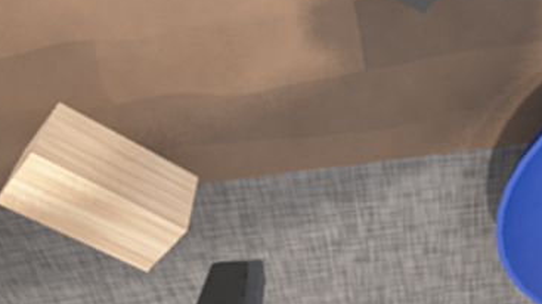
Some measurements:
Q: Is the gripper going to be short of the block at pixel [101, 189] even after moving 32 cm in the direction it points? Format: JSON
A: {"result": false}
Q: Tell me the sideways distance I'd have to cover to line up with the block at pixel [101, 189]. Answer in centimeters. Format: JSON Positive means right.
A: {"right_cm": -12.5}
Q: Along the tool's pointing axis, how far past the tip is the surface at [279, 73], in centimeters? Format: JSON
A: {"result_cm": 20.4}
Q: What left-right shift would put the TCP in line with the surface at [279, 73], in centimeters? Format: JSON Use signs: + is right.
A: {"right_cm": -4.2}
